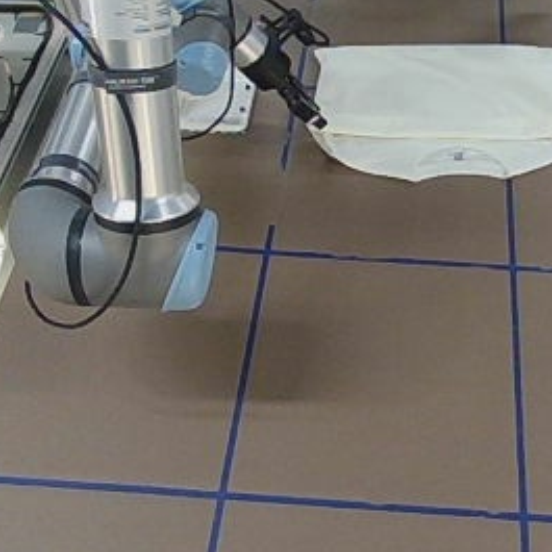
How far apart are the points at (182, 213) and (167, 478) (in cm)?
40.1
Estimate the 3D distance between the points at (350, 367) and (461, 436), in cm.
18.9
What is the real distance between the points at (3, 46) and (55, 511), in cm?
212.5
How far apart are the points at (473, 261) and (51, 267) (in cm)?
65.5
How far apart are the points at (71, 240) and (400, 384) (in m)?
0.50
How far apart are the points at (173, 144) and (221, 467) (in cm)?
45.9
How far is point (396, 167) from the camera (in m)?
1.34
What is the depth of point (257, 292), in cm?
120.6
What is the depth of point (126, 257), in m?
0.83
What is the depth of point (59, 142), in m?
0.96
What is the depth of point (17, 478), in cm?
103.0
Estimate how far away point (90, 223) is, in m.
0.84
